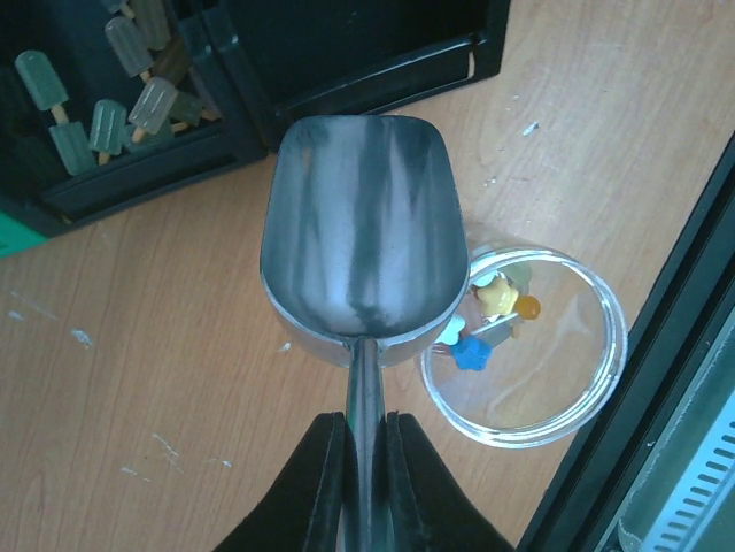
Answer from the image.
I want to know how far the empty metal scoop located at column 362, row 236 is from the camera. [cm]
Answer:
12.9 cm, roughly.
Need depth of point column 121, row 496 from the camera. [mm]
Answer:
294 mm from the camera.
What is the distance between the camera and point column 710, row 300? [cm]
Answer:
Its depth is about 29.0 cm.
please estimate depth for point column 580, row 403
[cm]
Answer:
Roughly 19.3 cm from the viewpoint.
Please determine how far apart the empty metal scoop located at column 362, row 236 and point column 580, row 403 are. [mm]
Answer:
Roughly 132 mm in a straight line.
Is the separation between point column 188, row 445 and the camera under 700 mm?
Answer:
Yes.
